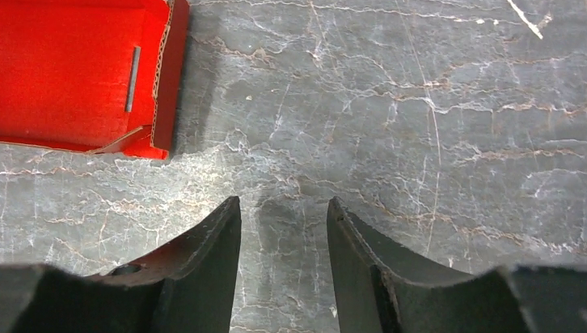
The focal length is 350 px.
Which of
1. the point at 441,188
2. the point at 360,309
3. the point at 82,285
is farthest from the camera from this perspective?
the point at 441,188

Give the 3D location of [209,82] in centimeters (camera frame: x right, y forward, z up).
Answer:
(-4.3, 17.6, 4.3)

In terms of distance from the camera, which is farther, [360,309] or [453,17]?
[453,17]

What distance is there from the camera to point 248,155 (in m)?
0.171

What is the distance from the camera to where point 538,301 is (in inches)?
1.28

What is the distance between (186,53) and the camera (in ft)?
0.585

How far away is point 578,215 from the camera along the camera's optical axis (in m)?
0.154

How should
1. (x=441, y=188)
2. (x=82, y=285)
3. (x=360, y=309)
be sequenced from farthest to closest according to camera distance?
(x=441, y=188), (x=360, y=309), (x=82, y=285)

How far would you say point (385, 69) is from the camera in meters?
0.167

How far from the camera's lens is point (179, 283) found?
0.206ft

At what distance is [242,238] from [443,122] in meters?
0.109

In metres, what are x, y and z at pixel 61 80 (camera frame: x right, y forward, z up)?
(-0.124, 0.183, 0.046)

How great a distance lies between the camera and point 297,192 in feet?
0.550

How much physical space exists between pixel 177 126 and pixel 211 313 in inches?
4.44

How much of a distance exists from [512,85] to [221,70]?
13.8cm

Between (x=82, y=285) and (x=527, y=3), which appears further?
(x=527, y=3)

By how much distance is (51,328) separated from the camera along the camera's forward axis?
3.4 centimetres

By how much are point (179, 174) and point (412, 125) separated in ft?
0.381

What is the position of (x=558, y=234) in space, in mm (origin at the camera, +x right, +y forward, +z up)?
(116, 154, -30)

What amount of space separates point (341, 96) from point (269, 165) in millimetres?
48

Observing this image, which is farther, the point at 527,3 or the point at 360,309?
the point at 527,3

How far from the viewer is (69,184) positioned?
0.592ft

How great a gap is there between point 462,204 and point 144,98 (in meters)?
0.164
